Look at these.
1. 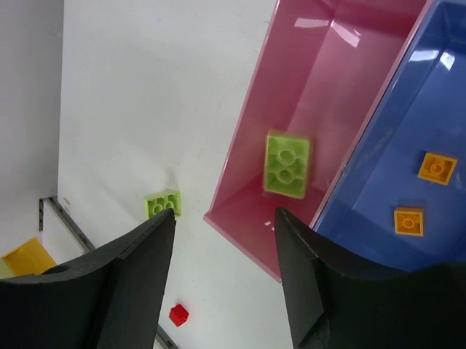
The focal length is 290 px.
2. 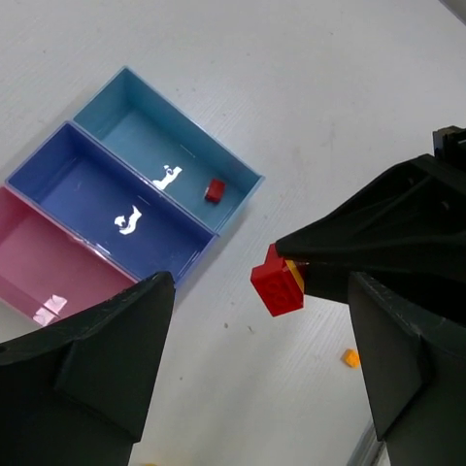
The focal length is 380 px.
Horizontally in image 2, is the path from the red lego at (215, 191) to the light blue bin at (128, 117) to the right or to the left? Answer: left
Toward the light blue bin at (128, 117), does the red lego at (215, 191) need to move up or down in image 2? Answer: up
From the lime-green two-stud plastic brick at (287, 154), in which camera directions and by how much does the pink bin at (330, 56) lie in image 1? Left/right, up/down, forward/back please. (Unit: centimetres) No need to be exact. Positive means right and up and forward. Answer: 3, 7, -1
